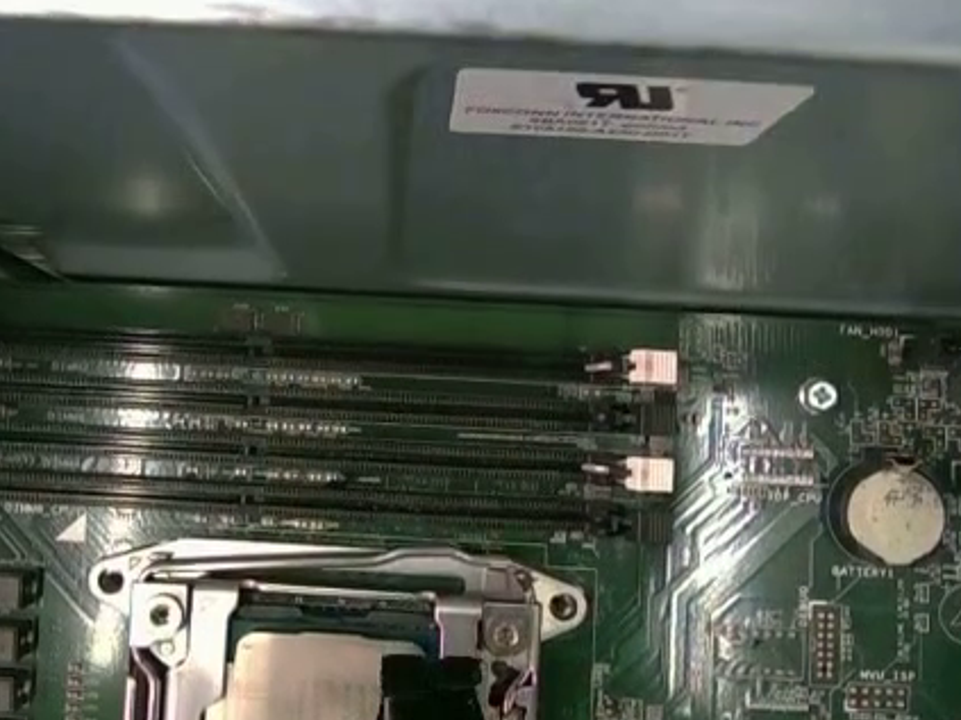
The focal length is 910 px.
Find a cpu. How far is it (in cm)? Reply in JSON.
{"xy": [298, 702], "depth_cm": 17.8}
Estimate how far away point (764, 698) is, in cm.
18.4
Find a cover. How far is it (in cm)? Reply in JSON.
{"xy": [332, 587], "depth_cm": 18.4}
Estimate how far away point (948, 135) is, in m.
0.083
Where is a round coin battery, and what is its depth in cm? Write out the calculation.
Position in the image: (898, 514)
Opposite edges: (843, 506), (945, 526)
Apparent span = √((945 - 843)² + (526 - 506)²) = 104 px
Real span ≈ 2.1 cm
Distance from the camera = focal length · real span / apparent span = 910 · 2.1 / 104 = 18.4 cm
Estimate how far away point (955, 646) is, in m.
0.185
